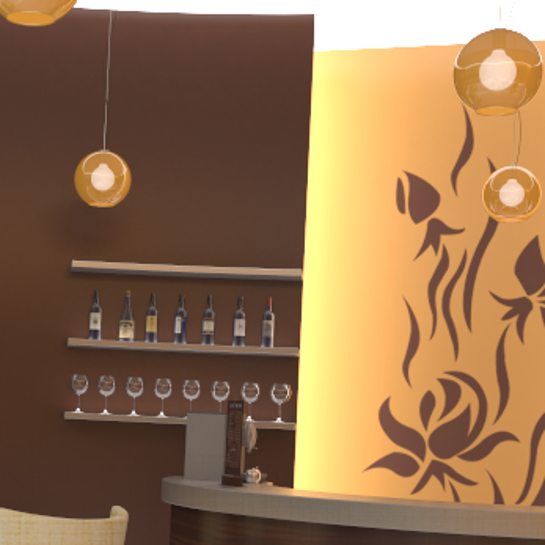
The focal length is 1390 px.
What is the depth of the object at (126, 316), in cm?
808.7
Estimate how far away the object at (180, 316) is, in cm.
806.7
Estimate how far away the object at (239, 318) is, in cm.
802.9
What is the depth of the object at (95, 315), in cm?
807.0
